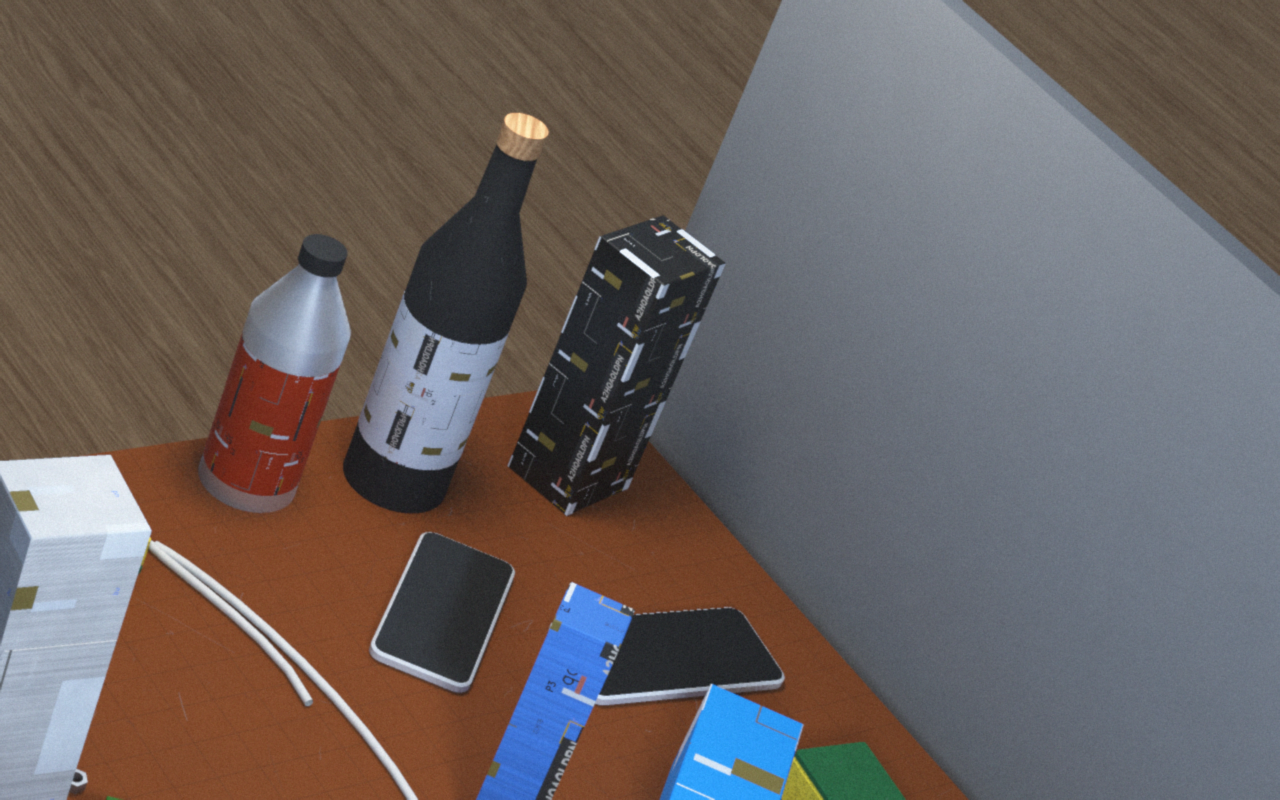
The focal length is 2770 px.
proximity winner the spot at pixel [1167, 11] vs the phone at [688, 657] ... the phone at [688, 657]
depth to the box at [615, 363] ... 1.93 m
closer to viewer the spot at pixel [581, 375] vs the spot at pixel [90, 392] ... the spot at pixel [581, 375]
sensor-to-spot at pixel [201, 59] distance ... 3.61 m
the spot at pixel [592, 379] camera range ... 1.95 m
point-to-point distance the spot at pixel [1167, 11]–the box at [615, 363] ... 3.18 m
